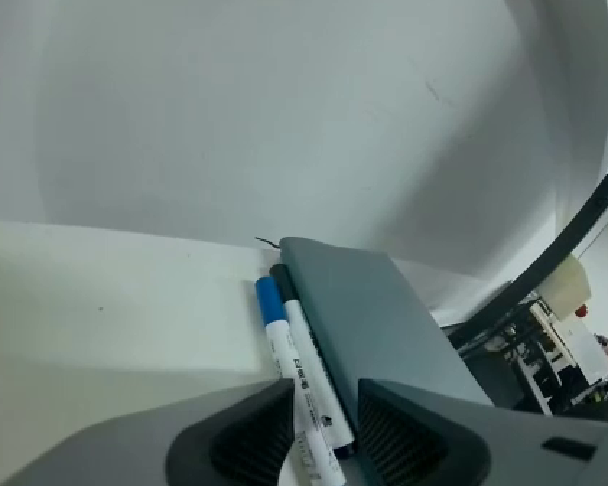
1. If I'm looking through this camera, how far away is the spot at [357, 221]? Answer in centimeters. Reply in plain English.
The estimated depth of the spot at [357, 221] from the camera is 50.3 centimeters.
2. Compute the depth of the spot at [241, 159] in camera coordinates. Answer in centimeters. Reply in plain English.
From where the picture was taken, the spot at [241, 159] is about 34.0 centimeters away.
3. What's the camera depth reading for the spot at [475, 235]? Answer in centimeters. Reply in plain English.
From the viewpoint of this photo, the spot at [475, 235] is 73.2 centimeters away.
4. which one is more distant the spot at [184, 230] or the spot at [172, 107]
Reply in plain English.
Between the spot at [172, 107] and the spot at [184, 230], the one that lies farther from the camera is the spot at [184, 230].
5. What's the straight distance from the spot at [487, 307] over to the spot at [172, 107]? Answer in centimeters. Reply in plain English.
The real-world distance between the spot at [487, 307] and the spot at [172, 107] is approximately 64.3 centimeters.
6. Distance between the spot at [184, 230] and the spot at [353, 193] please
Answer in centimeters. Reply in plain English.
The spot at [184, 230] and the spot at [353, 193] sit about 33.5 centimeters from each other.
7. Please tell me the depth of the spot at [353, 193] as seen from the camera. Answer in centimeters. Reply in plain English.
The spot at [353, 193] has a depth from the camera of 44.8 centimeters.
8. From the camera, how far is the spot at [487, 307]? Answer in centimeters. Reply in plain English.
Seen from the camera, the spot at [487, 307] lies at a depth of 34.7 centimeters.
